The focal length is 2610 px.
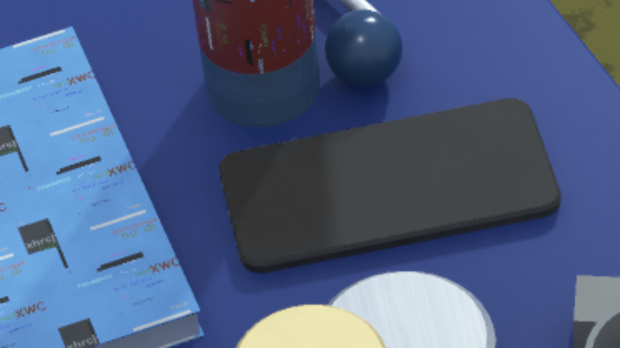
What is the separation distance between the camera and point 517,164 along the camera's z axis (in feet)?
4.258

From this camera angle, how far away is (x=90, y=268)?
1.256m

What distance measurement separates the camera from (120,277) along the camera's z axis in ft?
4.107

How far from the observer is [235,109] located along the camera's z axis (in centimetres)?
133.1

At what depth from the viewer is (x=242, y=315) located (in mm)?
1257

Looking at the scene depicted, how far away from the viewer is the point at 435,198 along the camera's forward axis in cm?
128.7

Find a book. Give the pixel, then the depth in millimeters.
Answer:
(4, 228), 1277 millimeters

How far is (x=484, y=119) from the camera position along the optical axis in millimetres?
1319

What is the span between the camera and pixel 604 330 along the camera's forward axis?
1112 mm

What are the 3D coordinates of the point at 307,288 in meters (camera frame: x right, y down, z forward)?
(-0.001, 0.056, 1.265)
